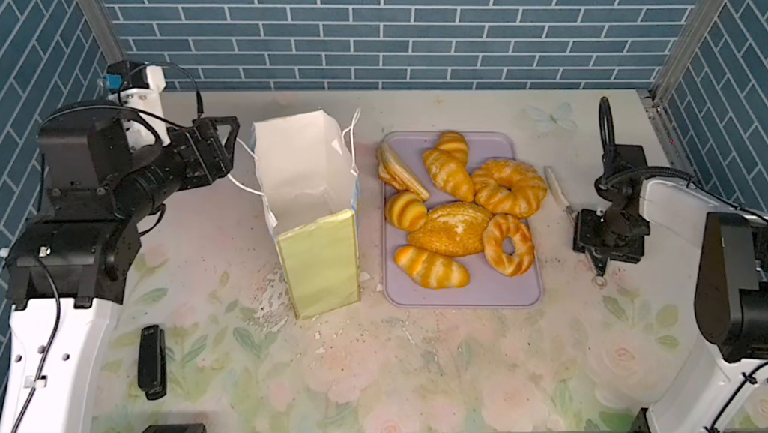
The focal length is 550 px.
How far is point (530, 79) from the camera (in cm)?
127.5
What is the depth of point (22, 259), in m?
0.43
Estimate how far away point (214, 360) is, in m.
0.87
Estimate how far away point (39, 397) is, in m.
0.40
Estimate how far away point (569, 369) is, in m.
0.86
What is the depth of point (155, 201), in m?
0.55
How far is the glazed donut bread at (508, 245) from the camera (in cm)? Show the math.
Endpoints: (494, 217), (522, 273)
Physical size ≈ 10.6 cm
Size in pixels = √((522 - 494)² + (273 - 217)²) = 63 px
Distance = focal length · physical size / size in pixels = 550 · 10.6 / 63 = 92.5 cm
